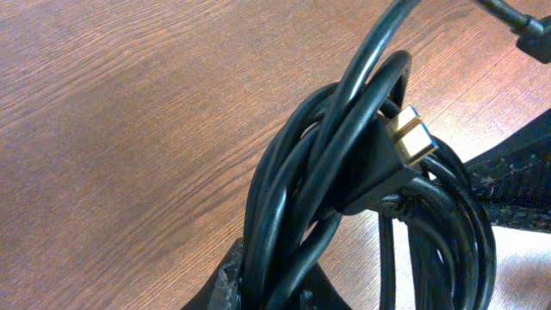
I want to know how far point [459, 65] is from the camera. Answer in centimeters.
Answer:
34.7 cm.
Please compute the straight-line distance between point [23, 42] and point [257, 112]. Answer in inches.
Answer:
9.1 in.
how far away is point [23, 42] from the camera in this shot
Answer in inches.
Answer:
10.4 in.
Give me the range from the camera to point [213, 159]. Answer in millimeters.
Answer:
263 mm.
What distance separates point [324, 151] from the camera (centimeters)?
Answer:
7.4 cm.
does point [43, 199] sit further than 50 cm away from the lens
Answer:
No.
